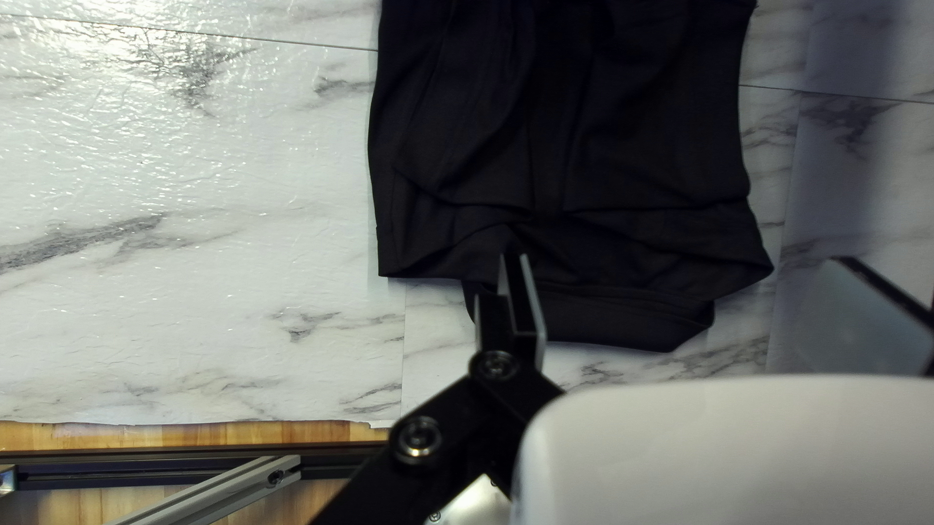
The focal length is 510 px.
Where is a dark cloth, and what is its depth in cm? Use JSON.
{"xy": [556, 153], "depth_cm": 37.3}
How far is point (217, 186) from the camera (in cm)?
35.5
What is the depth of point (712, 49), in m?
0.38
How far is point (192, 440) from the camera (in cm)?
37.9
